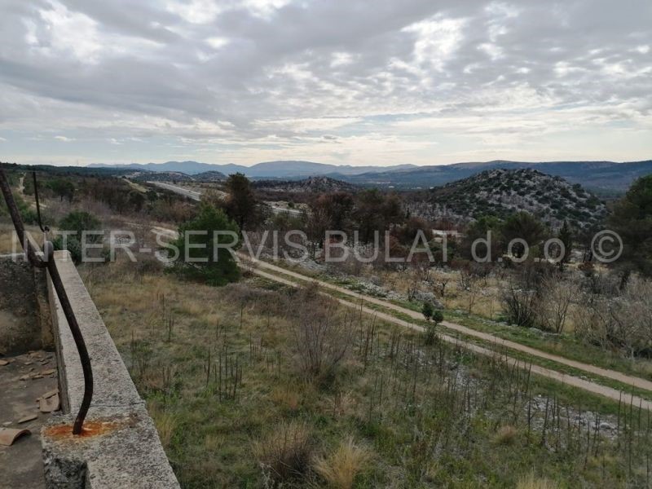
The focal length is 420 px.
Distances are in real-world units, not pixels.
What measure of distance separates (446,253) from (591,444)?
84.9 ft

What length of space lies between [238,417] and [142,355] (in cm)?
262

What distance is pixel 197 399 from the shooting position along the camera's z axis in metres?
5.50

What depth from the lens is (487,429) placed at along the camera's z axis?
5.74 m

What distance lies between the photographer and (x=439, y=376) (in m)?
7.52

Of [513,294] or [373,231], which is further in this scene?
[373,231]

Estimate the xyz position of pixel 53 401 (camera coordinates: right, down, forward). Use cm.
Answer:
(-309, 178, 479)

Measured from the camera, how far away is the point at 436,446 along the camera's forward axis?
4789 mm

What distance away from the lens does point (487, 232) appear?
3084cm

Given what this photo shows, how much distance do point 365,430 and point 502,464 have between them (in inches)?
63.4

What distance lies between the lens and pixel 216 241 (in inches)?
579

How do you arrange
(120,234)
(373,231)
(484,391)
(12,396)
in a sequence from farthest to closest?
(373,231) > (120,234) > (484,391) > (12,396)

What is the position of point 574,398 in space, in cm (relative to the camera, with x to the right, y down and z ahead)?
(449, 278, 762)

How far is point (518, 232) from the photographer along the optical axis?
3247cm

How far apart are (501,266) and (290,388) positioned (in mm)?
25696

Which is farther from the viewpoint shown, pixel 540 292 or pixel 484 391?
pixel 540 292

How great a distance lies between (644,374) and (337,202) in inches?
1029

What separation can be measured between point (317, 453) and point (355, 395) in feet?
6.21

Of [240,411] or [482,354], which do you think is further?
[482,354]

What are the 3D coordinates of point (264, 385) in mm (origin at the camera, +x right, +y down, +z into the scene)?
(-897, 2049, 6164)

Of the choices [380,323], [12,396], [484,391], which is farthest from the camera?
[380,323]

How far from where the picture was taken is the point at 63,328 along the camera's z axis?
3.85 meters

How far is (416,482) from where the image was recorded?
4.26 metres
